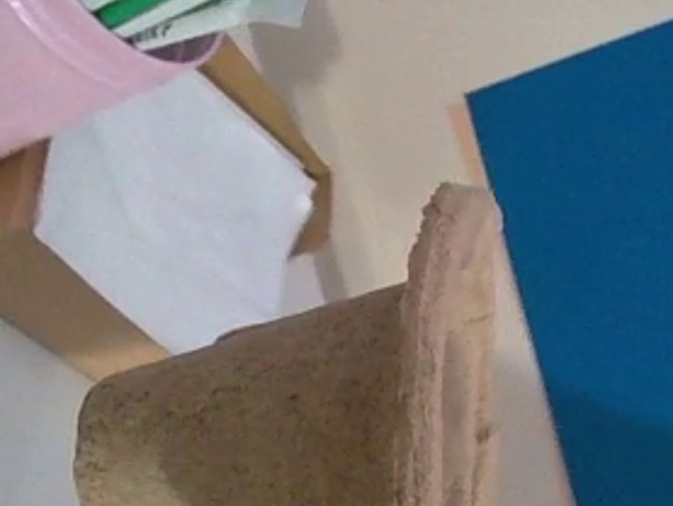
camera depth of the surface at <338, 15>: 75.8 centimetres
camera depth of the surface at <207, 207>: 55.5 centimetres
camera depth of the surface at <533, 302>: 69.7 centimetres
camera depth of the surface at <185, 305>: 50.5 centimetres
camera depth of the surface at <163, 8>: 29.7 centimetres
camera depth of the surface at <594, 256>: 67.6 centimetres
